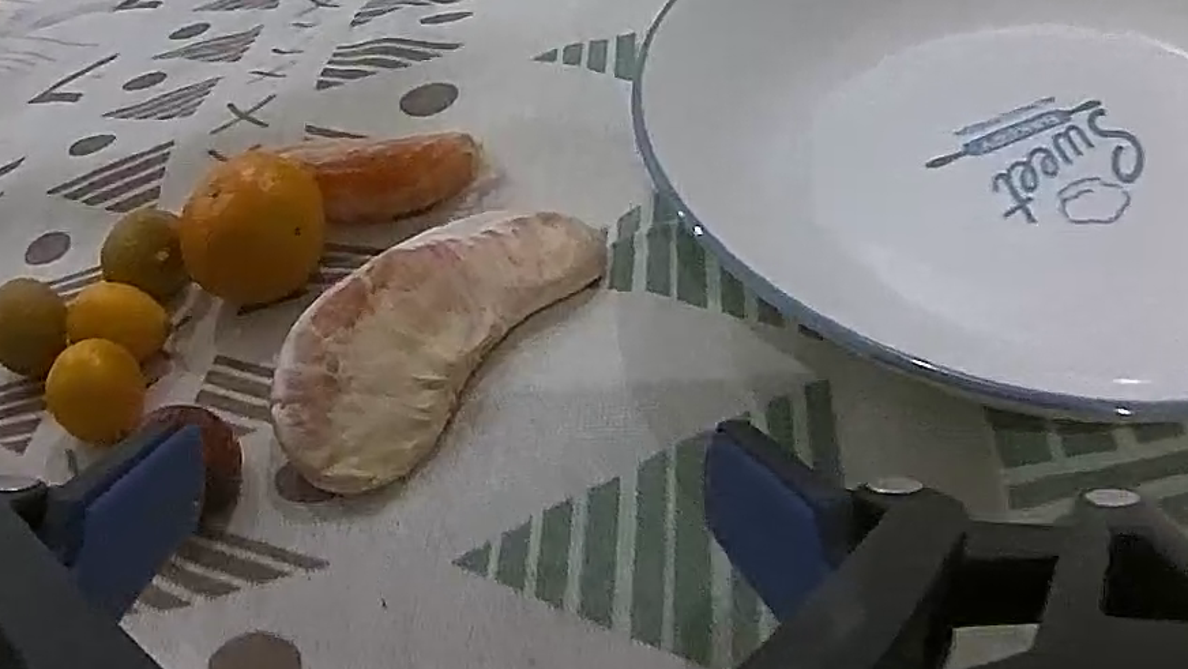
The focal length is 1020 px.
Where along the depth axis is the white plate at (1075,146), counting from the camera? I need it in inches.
about 8.6in
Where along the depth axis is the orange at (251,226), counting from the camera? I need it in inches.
about 9.9in
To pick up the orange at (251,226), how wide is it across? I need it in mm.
about 38mm
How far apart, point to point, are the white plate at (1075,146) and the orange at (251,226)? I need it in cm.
about 20.9cm
